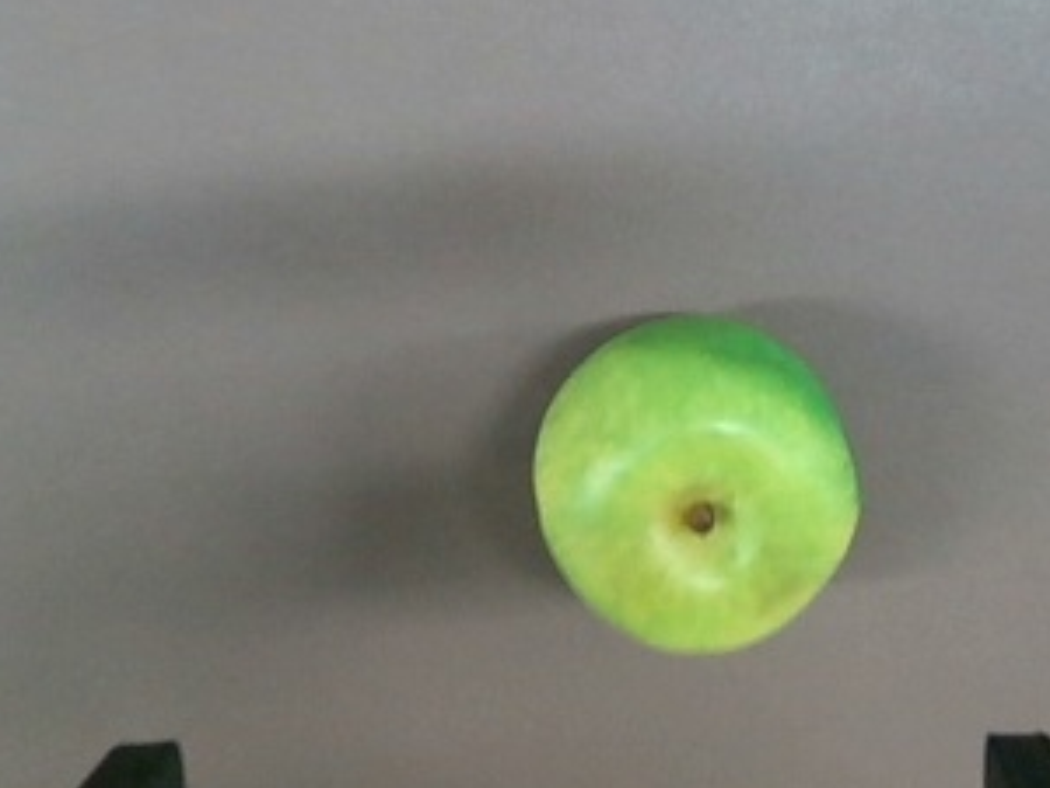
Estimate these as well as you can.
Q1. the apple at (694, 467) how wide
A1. The real width of the apple at (694, 467) is roughly 7.9 centimetres.

